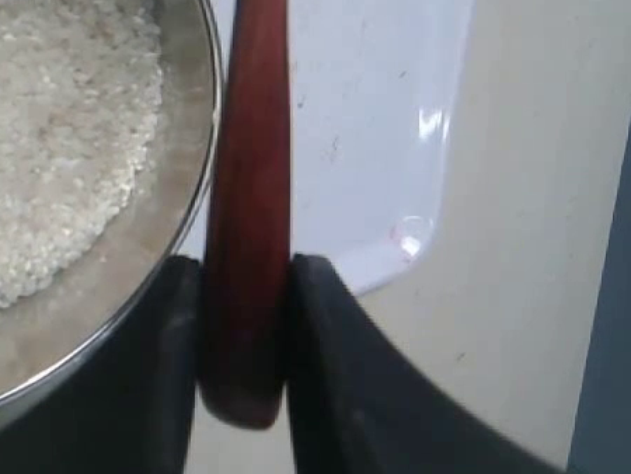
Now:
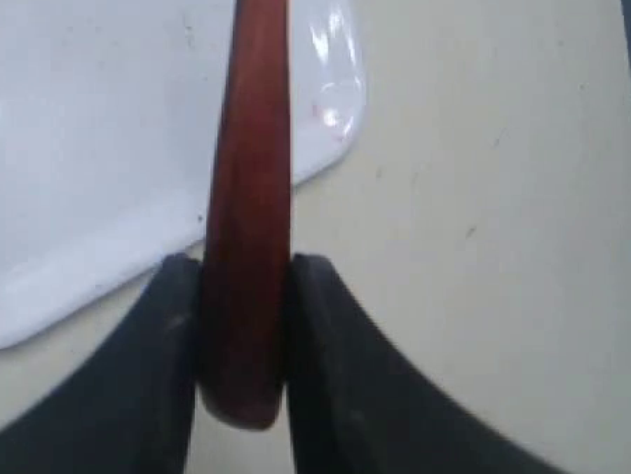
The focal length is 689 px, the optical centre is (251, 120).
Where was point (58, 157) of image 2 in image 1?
hidden
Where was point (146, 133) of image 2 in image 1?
hidden
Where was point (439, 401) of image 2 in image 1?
on the gripper
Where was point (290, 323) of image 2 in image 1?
on the gripper
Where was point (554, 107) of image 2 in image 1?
[550, 269]
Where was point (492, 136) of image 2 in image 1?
[503, 282]
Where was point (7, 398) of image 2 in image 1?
hidden
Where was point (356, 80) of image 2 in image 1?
[430, 217]
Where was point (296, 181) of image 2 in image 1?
[369, 289]
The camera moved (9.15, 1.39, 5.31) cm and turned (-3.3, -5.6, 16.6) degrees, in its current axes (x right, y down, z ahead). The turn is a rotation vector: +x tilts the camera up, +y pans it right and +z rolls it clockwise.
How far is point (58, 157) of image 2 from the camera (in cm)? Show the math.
Match in image 1: hidden, so can't triangulate
Depth: about 23.1 cm
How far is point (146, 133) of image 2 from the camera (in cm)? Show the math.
Match in image 1: hidden, so can't triangulate
Depth: about 24.9 cm
